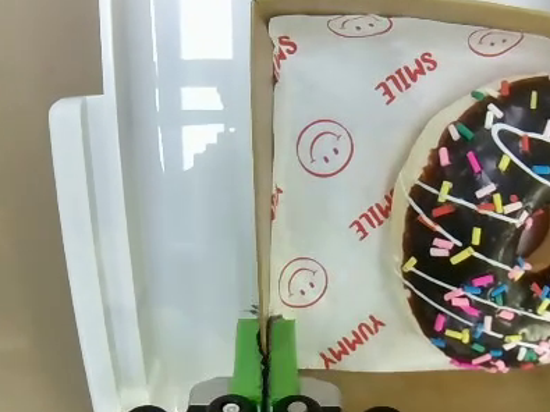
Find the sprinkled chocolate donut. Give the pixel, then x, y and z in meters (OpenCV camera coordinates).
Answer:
(517, 223), at (0.065, 0.005, 0.124)

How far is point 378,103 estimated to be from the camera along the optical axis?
149 mm

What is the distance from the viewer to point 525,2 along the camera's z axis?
0.15 meters

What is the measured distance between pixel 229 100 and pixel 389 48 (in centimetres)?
5.1

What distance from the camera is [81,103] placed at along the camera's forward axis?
0.419 ft

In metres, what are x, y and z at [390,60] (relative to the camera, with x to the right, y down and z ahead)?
(0.035, -0.043, 0.145)

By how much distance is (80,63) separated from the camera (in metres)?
0.15

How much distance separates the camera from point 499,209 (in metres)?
0.12

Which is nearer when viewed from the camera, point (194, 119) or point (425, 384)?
point (194, 119)

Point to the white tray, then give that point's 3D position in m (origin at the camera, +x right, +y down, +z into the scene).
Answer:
(170, 139), at (-0.031, -0.020, 0.146)

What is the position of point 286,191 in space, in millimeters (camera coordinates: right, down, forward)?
(3, -4, 153)

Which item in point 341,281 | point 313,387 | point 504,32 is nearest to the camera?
point 313,387

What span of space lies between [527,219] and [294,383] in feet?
0.25

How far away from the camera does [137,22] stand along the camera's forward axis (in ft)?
0.45

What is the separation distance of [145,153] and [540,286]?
0.410 ft

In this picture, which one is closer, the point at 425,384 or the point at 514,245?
the point at 514,245

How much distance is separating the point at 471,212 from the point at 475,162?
13mm

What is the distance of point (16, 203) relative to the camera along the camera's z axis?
0.16 meters

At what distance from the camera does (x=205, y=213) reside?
0.15 metres
